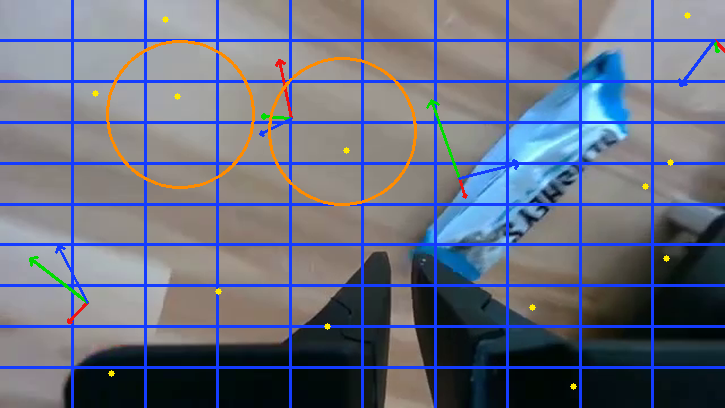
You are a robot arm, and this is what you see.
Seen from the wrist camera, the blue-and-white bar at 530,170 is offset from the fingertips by 4.2 cm to the right.
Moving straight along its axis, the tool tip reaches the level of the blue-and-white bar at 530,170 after 2.1 cm.
